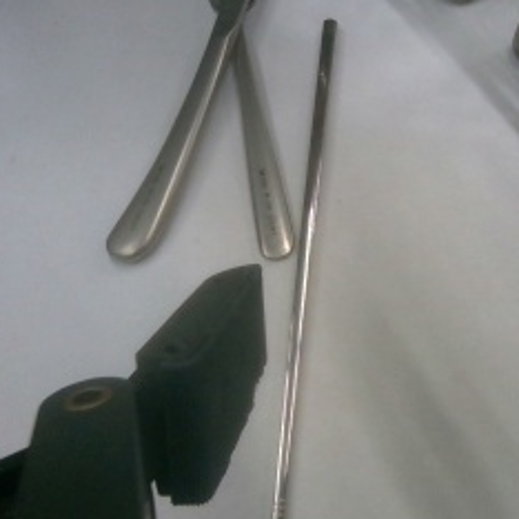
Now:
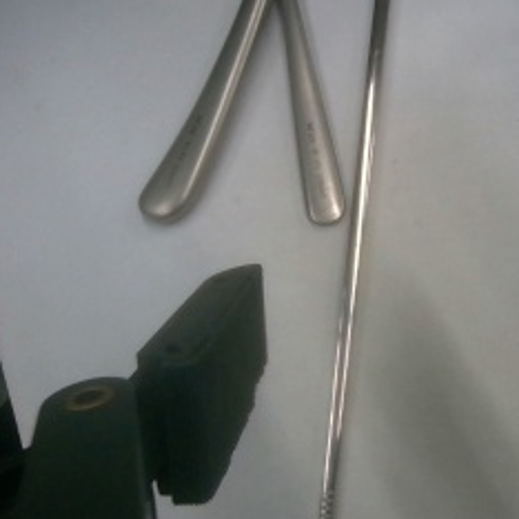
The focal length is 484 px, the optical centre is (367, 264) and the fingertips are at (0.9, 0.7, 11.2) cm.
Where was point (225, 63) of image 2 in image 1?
[185, 118]
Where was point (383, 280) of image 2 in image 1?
[328, 307]
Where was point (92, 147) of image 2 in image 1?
[62, 195]
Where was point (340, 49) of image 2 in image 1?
[289, 104]
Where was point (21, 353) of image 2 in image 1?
out of view
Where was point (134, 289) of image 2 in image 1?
[101, 323]
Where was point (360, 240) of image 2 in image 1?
[308, 272]
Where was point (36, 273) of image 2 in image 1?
[8, 310]
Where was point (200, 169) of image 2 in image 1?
[163, 213]
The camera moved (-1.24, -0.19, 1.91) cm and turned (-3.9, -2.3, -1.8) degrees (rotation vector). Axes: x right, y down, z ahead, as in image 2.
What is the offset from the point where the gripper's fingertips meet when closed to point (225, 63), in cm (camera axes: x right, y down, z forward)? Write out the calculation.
Same point in image 1: (185, 118)
Lens distortion: small
With the camera's turn undone = (185, 118) rotated by (3.9, 2.3, 1.8) degrees = (208, 78)
Shift in x = 208 - 225 = -17 px
Pixels from centre = 208 - 367 = -159 px
Depth = (focal length * move right - pixels from centre * move ahead) / shift = (484 * (-1.24) - (-159) * 1.91) / (-17) = (-600.16 - (-303.69)) / (-17) = -296.47 / (-17) = 17.4 cm
Right of the camera = (x - centre x) * depth / focal length = (225 - 367) * 17.4 / 484 = -5.1 cm
Down from the camera = (y - centre y) * depth / focal length = (63 - 264) * 17.4 / 484 = -7.2 cm
From the fingertips = (right, down, depth) - fingertips = (-5.1, -7.2, 17.4) - (0.9, 0.7, 11.2) = (-6.0, -7.9, 6.2) cm
Between the fingers? no
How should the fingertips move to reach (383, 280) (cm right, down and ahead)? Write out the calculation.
Same point in image 1: (328, 307)
Lens distortion: small
With the camera's turn undone = (328, 307) rotated by (3.9, 2.3, 1.8) degrees = (347, 273)
Shift in x = 347 - 383 = -36 px
Pixels from centre = 347 - 367 = -20 px
Depth = (focal length * move right - pixels from centre * move ahead) / shift = (484 * (-1.24) - (-20) * 1.91) / (-36) = (-600.16 - (-38.2)) / (-36) = -561.96 / (-36) = 15.6 cm
Right of the camera = (x - centre x) * depth / focal length = (383 - 367) * 15.6 / 484 = 0.5 cm
Down from the camera = (y - centre y) * depth / focal length = (280 - 264) * 15.6 / 484 = 0.5 cm
From the fingertips = (right, down, depth) - fingertips = (0.5, 0.5, 15.6) - (0.9, 0.7, 11.2) = (-0.4, -0.2, 4.4) cm
Between the fingers? no
